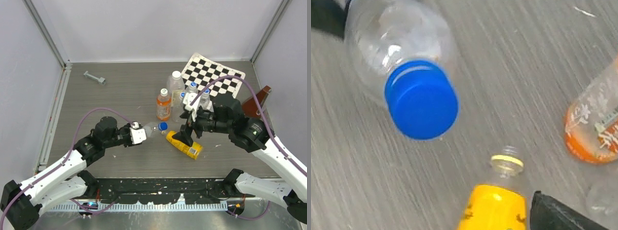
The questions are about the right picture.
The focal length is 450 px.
Question: Could you tell me the width of the blue cap @ (420,99)? Answer in inches.
Answer: 1.2 inches.

